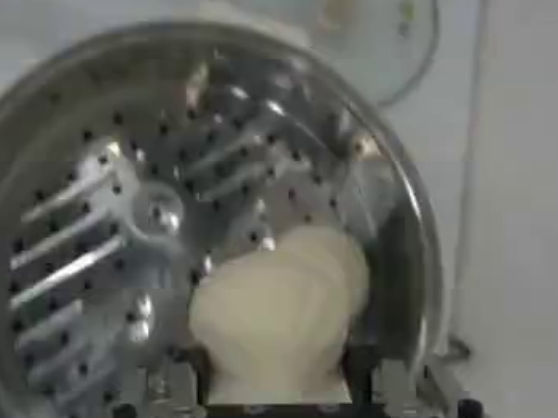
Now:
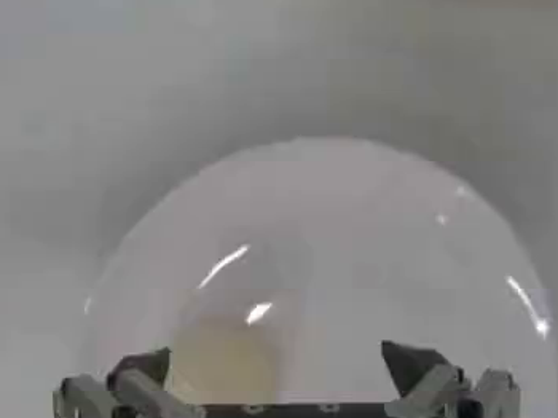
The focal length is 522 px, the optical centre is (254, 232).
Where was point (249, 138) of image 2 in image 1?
out of view
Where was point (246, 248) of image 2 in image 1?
out of view
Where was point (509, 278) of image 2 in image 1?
out of view
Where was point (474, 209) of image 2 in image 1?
out of view
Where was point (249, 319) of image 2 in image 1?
out of view
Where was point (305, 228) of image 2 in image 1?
out of view
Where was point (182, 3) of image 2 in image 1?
out of view
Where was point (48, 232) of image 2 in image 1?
out of view
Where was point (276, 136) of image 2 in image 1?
out of view
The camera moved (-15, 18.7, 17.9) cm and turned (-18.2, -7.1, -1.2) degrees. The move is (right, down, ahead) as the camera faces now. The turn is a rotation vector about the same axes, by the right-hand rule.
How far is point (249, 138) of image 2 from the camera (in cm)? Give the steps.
In image 1: out of view, so can't triangulate
Depth ≈ 33.3 cm
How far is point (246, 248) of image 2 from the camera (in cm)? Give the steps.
In image 1: out of view, so can't triangulate
Depth ≈ 33.0 cm
